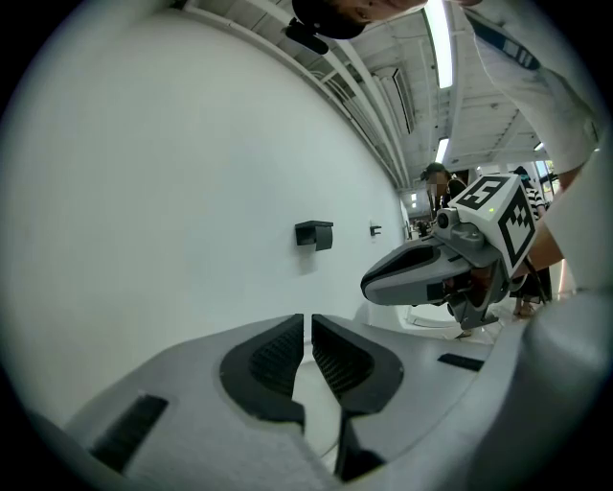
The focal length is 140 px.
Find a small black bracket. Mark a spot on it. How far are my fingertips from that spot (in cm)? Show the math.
Where the fingertips would meet: pixel (316, 310), depth ≈ 11.0 cm
Small black bracket: pixel (315, 235), depth ≈ 60.8 cm
Ahead = object depth − fingertip depth = 60.8 − 11.0 = 49.8 cm
Right of the fingertips ≈ 3.2 cm
Down from the fingertips ≈ -8.9 cm
Total distance = √(ahead² + right² + down²) = √(49.8² + 3.2² + (-8.9)²) = 50.7 cm
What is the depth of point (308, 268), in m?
0.707
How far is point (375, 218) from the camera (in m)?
1.709
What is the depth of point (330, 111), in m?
1.190
